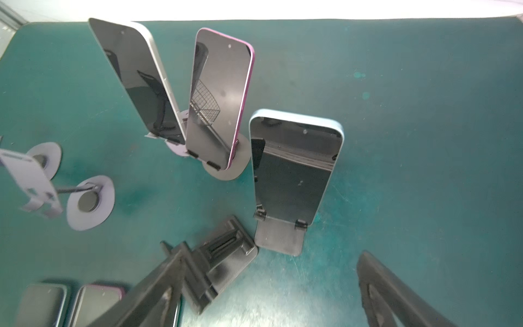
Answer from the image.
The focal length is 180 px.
Operator: Coming at the silver phone near (135, 79) from the side nearest the gripper: is that from the left or right in the image?
Robot: right
Operator: Scanning sideways across the image, starting from which edge, left or right, would the silver phone near (135, 79) turn up later?
Robot: right
Operator: Sideways bump of the pink phone near (221, 99) with the gripper: trailing edge is right or left, camera view?
Robot: right
